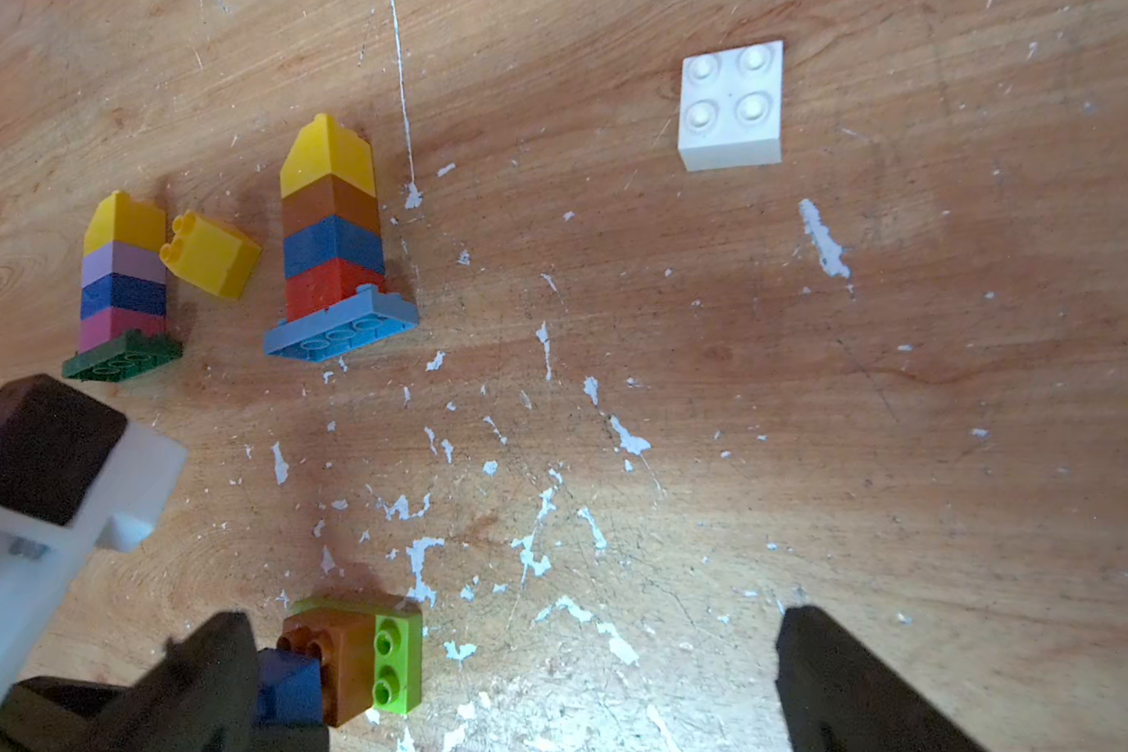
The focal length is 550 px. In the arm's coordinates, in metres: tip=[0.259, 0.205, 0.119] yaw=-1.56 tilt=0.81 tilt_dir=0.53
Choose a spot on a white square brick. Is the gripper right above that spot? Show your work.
White square brick: pixel (731, 82)
Spot straight below the gripper: (665, 550)
Error right in the image ≈ 0.035 m
Error up in the image ≈ 0.144 m
Image right, in the arm's axes = (cos(yaw), sin(yaw)) = (cos(-1.56), sin(-1.56)) = (0.011, -1.000)
Image up, in the arm's axes = (-sin(yaw), cos(yaw)) = (1.000, 0.011)
Move = error right × image right + error up × image up = 0.035 × (0.011, -1.000) + 0.144 × (1.000, 0.011) = (0.144, -0.033) m
Target = tip + move = (0.259, 0.205) + (0.144, -0.033) = (0.403, 0.172) m
Length of the move = √(0.144² + (-0.033)²) = 0.148 m
Lined up (within 0.02 m)? 0.148 ≥ 0.02, so no
